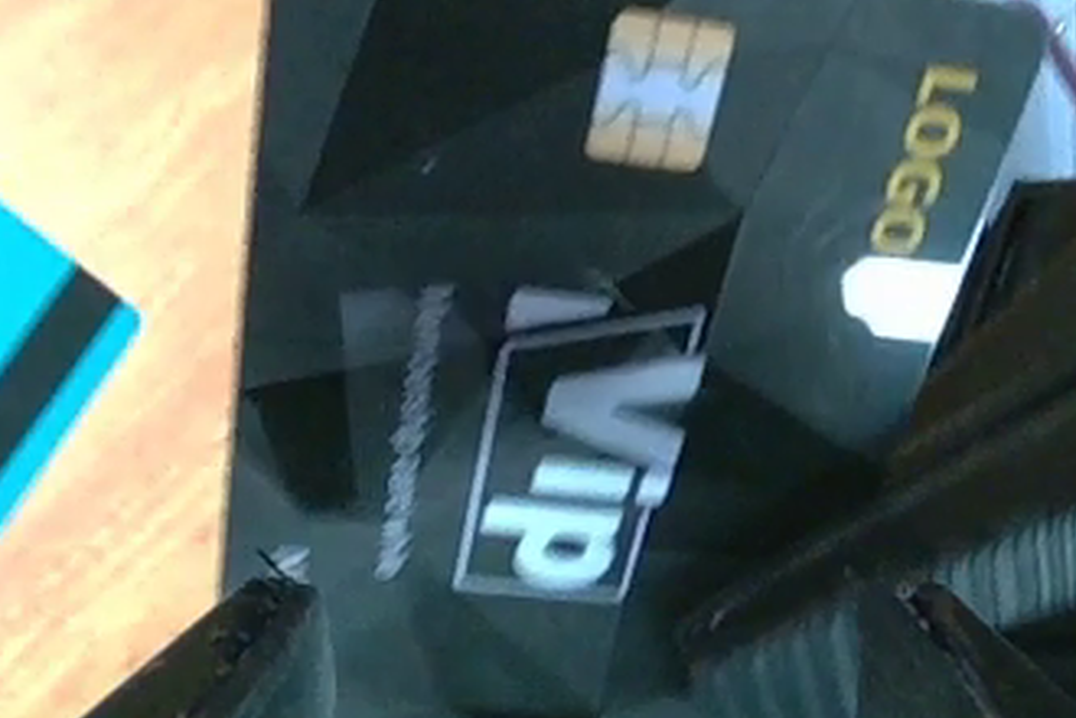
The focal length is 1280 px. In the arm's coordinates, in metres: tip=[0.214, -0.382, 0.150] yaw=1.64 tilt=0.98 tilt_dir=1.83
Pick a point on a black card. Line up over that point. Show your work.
Black card: at (614, 230)
Where the gripper would land: (435, 577)
Error right in the picture ≈ 0.006 m
Error up in the picture ≈ 0.031 m
Picture right, in the arm's axes = (cos(yaw), sin(yaw)) = (cos(1.64), sin(1.64)) = (-0.069, 0.998)
Picture up, in the arm's axes = (-sin(yaw), cos(yaw)) = (-0.998, -0.069)
Move = error right × picture right + error up × picture up = 0.006 × (-0.069, 0.998) + 0.031 × (-0.998, -0.069) = (-0.031, 0.004) m
Goal = tip + move = (0.214, -0.382) + (-0.031, 0.004) = (0.183, -0.378) m
Distance to move = √((-0.031)² + 0.004²) = 0.031 m
Lined up before moving (within 0.02 m)? 0.031 ≥ 0.02, so no
